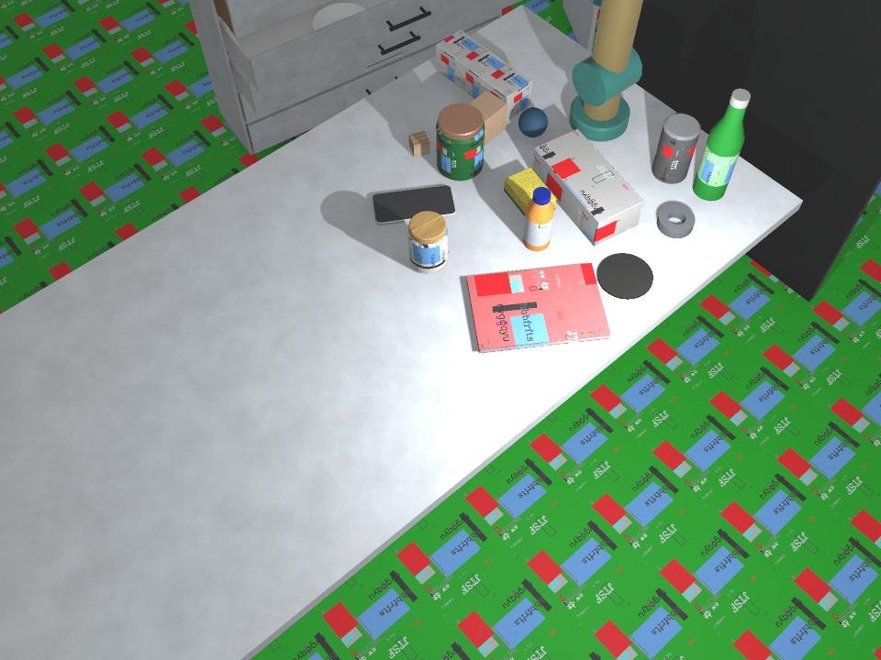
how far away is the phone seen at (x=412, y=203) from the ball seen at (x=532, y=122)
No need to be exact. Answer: Somewhere around 1 ft.
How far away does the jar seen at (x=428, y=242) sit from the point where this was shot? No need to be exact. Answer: It's 5 ft away.
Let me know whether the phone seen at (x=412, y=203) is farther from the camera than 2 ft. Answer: Yes.
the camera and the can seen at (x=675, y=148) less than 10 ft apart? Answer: Yes.
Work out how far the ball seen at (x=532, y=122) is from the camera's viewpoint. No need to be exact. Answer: I'd estimate 6 ft.
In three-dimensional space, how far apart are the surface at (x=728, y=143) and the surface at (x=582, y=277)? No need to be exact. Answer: It comes to 1 ft.
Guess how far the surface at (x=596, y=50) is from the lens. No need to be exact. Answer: The surface at (x=596, y=50) sits about 5 ft away.
